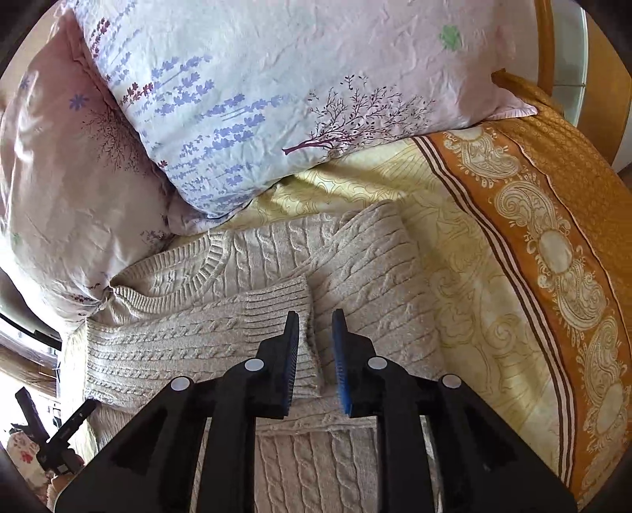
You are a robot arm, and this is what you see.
> Measure how far the sweater at (355,260) and point (173,235) are from each other. Give it in cm. Tell me briefly.
Looks like 25.1 cm.
> I'd like the distance from the camera to point (177,321). Give it in cm. Tell me briefly.
Close to 19.1 cm.
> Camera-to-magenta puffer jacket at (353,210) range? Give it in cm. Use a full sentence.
I'd need a view that shows the magenta puffer jacket, and this one doesn't.
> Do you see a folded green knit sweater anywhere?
no
